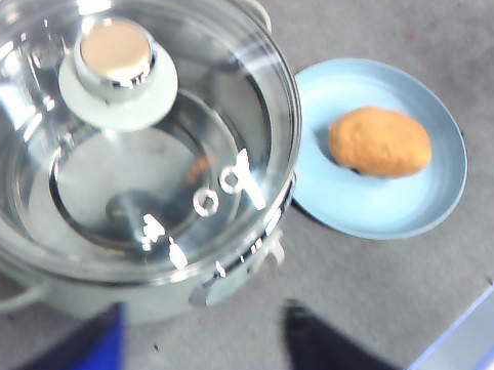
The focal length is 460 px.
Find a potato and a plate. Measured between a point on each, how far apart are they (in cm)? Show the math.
Potato: pixel (373, 139), depth ≈ 42.7 cm
Plate: pixel (379, 208), depth ≈ 45.6 cm
Difference in the image plane ≈ 6.4 cm
Depth difference = 45.6 - 42.7 = 2.9 cm
Distance = √(difference in the image plane² + depth difference²) = √(6.4² + 2.9²) = 7.0 cm
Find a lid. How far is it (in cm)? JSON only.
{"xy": [116, 118], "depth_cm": 27.3}
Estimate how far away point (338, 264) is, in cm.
43.6
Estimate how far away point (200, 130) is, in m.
0.377
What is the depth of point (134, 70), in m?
0.260
